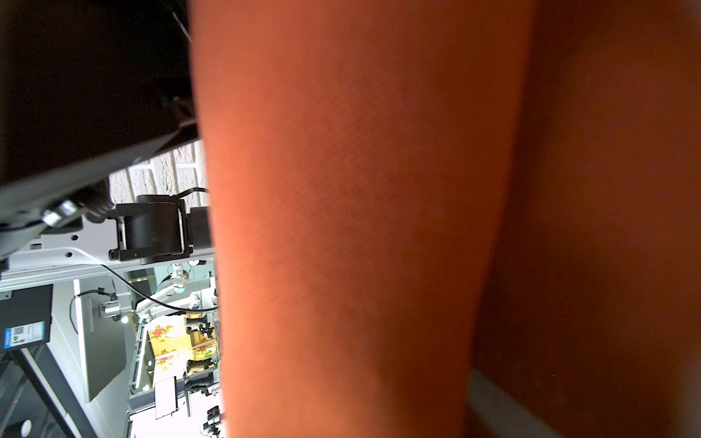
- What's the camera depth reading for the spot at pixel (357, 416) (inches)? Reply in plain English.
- I'd say 2.3in.
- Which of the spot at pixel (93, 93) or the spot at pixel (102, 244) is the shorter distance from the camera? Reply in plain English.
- The spot at pixel (93, 93) is nearer.
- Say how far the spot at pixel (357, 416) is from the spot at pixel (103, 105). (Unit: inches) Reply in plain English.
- I'd say 4.0in.
